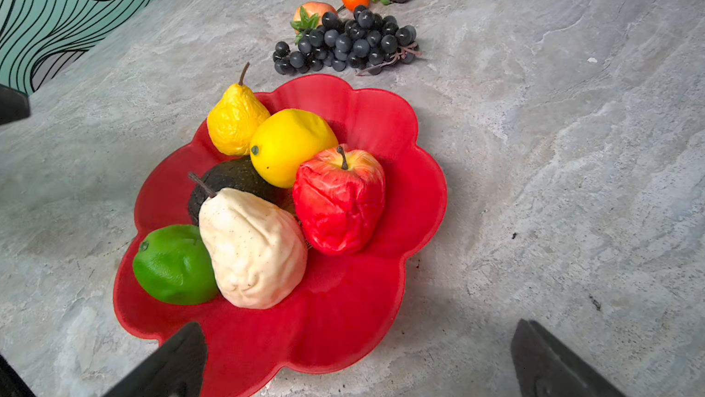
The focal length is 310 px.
Suppose a haze effect is added that grows stronger toward the top of the picture; which of the yellow pear at pixel (239, 113) or the green lime at pixel (171, 262) looks hazier? the yellow pear
Would the yellow pear at pixel (239, 113) be in the half of this photo touching the neighbouring image if the neighbour went on the left? yes
Before grasping, the arm should get the yellow pear at pixel (239, 113) into the image centre. Should the camera yaw left or right? left
Swiping on a touchscreen showing this image from the reddish fruit at pixel (341, 179) straight over to the green lime at pixel (171, 262), would the swipe go right or left? left
Which side edge of the image is the green lime at pixel (171, 262) not nearer to than the reddish fruit at pixel (341, 179), right or left? right
If the robot must leave behind whichever item appears nearer the top of the photo, which of the yellow pear at pixel (239, 113) or the green lime at pixel (171, 262) does it take? the green lime
